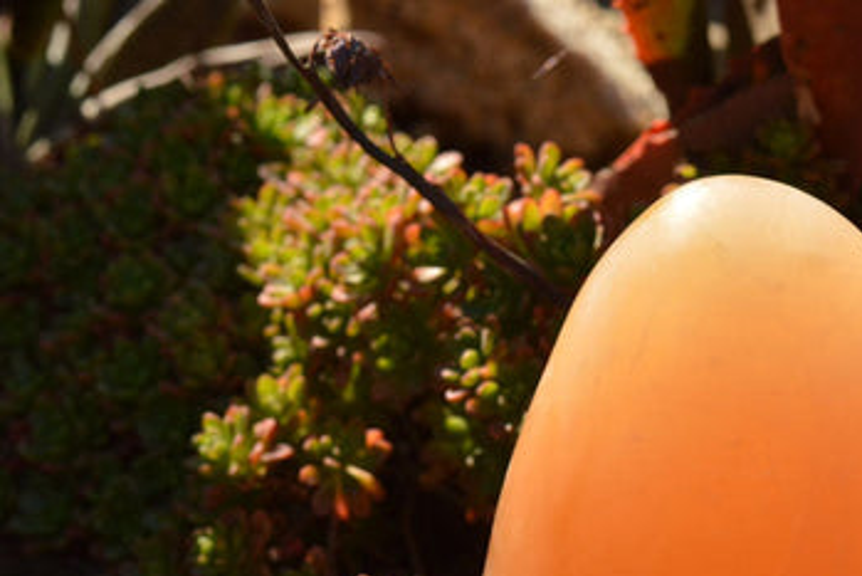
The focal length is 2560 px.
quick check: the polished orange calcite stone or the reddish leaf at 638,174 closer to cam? The polished orange calcite stone.
